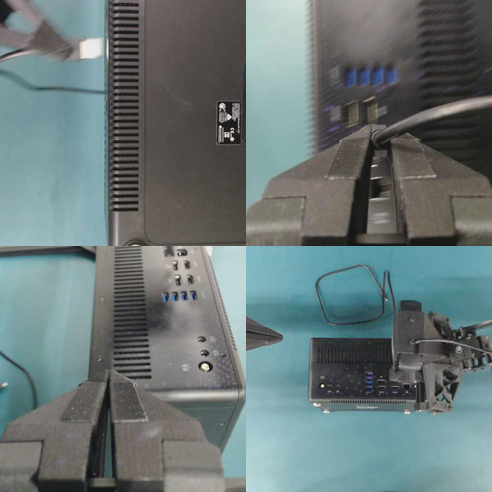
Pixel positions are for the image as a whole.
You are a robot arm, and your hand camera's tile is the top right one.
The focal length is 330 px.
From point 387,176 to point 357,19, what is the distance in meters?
0.10

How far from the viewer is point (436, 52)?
0.20 m

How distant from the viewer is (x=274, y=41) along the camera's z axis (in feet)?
1.41

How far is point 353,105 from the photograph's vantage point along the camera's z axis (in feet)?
0.68

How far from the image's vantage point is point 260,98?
429 millimetres

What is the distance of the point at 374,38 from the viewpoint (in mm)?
205

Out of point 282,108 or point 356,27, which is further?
point 282,108

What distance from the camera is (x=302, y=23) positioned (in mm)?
424

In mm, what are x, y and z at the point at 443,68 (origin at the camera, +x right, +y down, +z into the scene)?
(46, -34, 203)

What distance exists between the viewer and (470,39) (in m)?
0.20

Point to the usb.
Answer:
(462, 107)

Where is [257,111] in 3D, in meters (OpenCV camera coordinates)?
(-0.142, -0.015, 0.429)

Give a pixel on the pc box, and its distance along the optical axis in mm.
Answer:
(405, 66), 204 mm

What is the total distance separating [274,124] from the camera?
42.5 cm

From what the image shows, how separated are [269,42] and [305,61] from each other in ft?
0.18

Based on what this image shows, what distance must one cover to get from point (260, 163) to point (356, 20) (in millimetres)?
279

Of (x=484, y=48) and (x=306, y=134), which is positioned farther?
(x=306, y=134)

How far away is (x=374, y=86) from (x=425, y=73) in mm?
33
